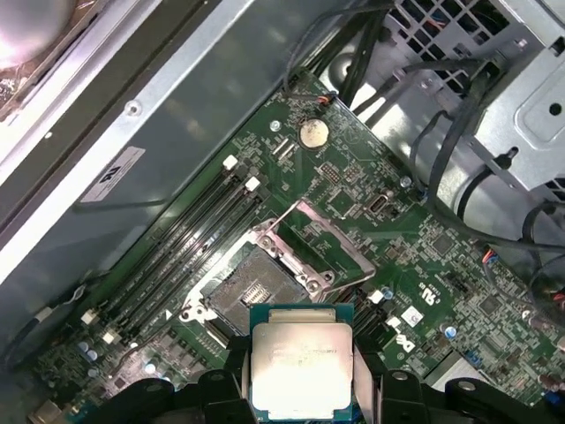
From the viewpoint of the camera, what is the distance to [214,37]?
100mm

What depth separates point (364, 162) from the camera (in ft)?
0.828

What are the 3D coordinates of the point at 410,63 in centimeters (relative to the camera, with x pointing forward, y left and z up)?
(26.3, -9.8, 11.6)

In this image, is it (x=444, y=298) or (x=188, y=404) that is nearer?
(x=188, y=404)

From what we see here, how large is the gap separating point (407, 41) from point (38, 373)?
371 millimetres

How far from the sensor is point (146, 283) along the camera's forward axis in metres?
0.259

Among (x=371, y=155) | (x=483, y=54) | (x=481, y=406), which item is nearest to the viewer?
(x=481, y=406)

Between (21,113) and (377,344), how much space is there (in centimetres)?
30.9

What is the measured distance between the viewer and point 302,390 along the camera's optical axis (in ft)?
0.474

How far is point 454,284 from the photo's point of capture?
258 millimetres

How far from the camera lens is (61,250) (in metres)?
0.162

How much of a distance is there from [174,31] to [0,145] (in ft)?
0.860

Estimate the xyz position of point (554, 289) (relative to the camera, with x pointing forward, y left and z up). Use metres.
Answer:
(0.258, -0.203, -0.054)

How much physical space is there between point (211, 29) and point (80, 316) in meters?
0.249

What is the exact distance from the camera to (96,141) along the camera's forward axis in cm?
10.3

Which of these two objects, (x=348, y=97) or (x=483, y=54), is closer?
(x=483, y=54)

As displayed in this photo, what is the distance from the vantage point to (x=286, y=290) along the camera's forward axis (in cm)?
25.6

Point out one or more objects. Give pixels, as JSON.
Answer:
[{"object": "open socket", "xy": [253, 297]}]
